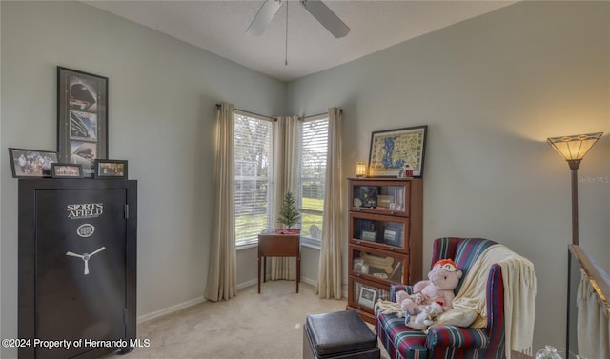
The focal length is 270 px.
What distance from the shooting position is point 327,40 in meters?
2.88

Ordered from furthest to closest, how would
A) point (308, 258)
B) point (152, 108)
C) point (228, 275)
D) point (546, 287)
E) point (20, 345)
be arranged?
point (308, 258) > point (228, 275) > point (152, 108) > point (546, 287) > point (20, 345)

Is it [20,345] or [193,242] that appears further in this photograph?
[193,242]

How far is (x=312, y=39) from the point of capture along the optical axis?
2.86 meters

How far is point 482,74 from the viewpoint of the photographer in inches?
94.0

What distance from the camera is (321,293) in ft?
10.8

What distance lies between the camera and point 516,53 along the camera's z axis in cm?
222

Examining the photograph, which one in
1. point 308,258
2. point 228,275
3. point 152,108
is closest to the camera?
point 152,108

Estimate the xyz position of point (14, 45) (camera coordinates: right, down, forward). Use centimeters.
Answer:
(-218, -101, 200)

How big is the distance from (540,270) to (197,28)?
3754 millimetres

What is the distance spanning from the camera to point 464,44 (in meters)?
2.48

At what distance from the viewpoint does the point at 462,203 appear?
8.19ft

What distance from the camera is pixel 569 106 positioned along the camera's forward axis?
79.0 inches

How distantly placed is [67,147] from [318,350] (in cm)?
253

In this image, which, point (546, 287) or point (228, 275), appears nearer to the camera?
point (546, 287)

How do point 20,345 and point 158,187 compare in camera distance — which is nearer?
point 20,345

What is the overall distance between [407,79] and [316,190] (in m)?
1.77

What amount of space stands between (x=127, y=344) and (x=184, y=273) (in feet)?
2.85

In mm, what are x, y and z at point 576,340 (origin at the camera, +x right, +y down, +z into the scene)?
(1268, 753, 1241)

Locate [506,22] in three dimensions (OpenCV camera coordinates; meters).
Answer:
(1.71, -1.34, 2.26)

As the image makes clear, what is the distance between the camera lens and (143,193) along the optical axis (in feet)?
8.77

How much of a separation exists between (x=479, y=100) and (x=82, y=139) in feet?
11.6

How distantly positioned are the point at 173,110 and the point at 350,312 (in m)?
2.65
